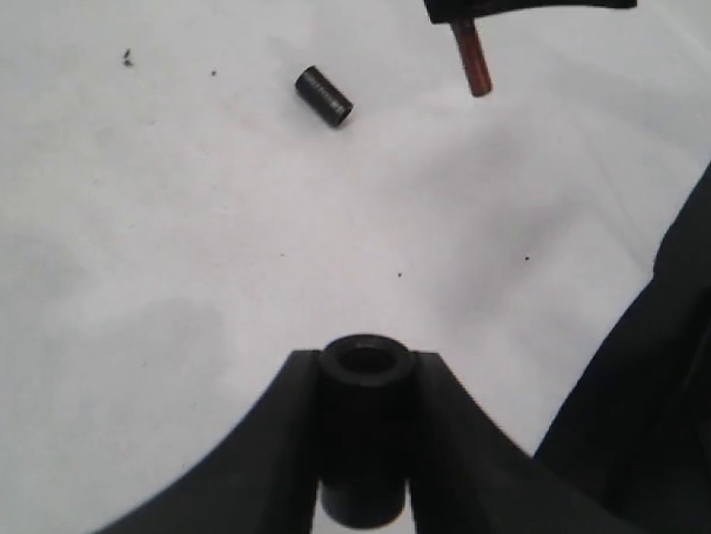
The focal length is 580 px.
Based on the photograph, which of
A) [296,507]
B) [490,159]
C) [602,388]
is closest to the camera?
[296,507]

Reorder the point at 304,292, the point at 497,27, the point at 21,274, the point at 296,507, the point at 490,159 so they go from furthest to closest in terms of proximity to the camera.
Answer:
the point at 497,27, the point at 490,159, the point at 304,292, the point at 21,274, the point at 296,507

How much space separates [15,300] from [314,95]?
0.181m

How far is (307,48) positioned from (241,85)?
0.059m

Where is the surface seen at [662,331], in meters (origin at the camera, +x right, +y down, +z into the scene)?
(0.196, 0.041, 0.375)

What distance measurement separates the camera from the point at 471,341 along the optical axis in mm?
308

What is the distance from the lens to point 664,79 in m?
0.536

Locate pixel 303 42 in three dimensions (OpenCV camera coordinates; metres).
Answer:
(-0.032, -0.138, 0.352)

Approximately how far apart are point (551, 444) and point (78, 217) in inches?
9.79

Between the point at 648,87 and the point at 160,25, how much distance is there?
0.422 m

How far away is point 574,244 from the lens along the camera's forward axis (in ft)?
1.237

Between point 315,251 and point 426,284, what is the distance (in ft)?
0.209

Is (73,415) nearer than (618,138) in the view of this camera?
Yes

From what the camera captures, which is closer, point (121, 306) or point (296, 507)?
point (296, 507)

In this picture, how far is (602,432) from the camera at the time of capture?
0.317 meters

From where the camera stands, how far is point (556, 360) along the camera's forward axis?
0.327m

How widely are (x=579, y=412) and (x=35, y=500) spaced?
0.255m

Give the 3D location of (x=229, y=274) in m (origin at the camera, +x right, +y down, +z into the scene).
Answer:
(-0.057, 0.003, 0.266)

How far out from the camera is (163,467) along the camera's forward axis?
0.729 feet

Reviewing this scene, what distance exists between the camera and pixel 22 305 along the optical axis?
226mm

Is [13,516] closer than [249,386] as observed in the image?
Yes

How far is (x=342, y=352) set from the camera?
11.2cm

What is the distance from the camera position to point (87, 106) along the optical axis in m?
0.272
